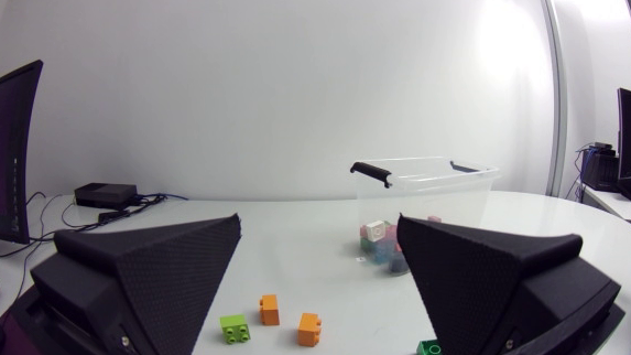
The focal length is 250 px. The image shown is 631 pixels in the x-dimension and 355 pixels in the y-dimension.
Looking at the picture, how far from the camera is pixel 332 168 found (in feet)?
2.67

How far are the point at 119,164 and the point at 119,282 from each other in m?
0.97

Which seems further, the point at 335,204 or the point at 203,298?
the point at 335,204

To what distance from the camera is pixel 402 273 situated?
0.40m

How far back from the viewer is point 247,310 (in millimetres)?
312

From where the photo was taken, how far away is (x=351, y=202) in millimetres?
803

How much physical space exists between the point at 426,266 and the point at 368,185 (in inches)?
14.70

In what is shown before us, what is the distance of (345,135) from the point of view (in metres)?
0.79

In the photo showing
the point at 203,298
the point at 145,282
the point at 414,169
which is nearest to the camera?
the point at 145,282

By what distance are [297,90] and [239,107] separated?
7.53 inches

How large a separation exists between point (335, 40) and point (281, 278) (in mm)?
704

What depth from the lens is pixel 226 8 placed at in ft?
2.13

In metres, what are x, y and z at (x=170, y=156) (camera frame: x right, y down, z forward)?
(-0.491, -0.064, 0.740)

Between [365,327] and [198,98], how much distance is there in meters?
0.76

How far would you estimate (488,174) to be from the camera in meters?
0.39

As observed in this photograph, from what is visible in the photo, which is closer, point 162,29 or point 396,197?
point 396,197

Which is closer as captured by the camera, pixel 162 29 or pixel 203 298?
pixel 203 298

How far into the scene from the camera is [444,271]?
0.223 ft

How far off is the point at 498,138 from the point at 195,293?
118.6 cm

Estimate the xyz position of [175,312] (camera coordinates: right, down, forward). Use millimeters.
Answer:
(-40, 40, 56)

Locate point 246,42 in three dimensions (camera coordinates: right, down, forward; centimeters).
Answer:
(-22.3, -42.5, 68.8)

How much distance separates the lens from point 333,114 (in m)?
0.78

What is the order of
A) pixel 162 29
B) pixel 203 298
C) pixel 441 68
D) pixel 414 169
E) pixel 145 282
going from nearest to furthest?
pixel 145 282 → pixel 203 298 → pixel 414 169 → pixel 162 29 → pixel 441 68
